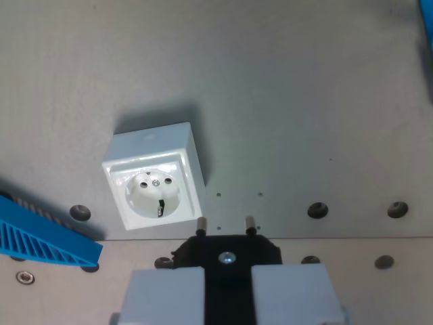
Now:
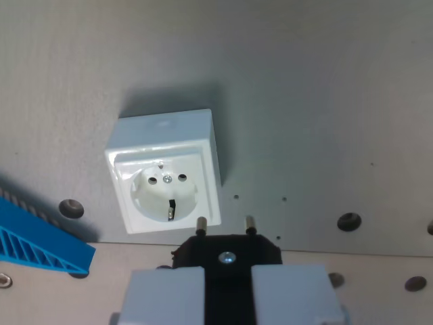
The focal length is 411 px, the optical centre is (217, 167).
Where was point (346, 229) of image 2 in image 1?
[316, 217]
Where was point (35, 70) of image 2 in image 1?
[42, 100]
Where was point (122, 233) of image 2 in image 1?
[124, 231]
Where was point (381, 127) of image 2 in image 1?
[334, 128]
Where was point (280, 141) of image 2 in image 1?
[250, 145]
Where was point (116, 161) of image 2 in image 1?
[111, 171]
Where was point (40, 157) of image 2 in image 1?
[51, 171]
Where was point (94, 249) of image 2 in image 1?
[101, 246]
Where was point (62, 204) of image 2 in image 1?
[72, 209]
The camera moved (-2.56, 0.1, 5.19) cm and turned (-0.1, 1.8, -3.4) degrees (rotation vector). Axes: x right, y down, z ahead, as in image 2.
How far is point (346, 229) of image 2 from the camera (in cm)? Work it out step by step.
Same point in image 1: (316, 217)
Lens distortion: small
Corrected for the turn = (316, 217) rotated by (0.1, -1.8, 3.4) degrees = (299, 221)
Shift in x = 299 - 346 = -47 px
Pixels from centre = 299 - 217 = 82 px
Depth = (focal length · move right - pixels from centre · move ahead) / shift = (411 · (-2.56) - 82 · 5.19) / (-47) = (-1052.16 - 425.58) / (-47) = -1477.74 / (-47) = 31.4 cm
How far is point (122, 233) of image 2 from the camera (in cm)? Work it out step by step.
Same point in image 1: (124, 231)
Lens distortion: small
Corrected for the turn = (124, 231) rotated by (0.1, -1.8, 3.4) degrees = (107, 225)
Shift in x = 107 - 122 = -15 px
Pixels from centre = 107 - 217 = -110 px
Depth = (focal length · move right - pixels from centre · move ahead) / shift = (411 · (-2.56) - (-110) · 5.19) / (-15) = (-1052.16 - (-570.9)) / (-15) = -481.26 / (-15) = 32.1 cm
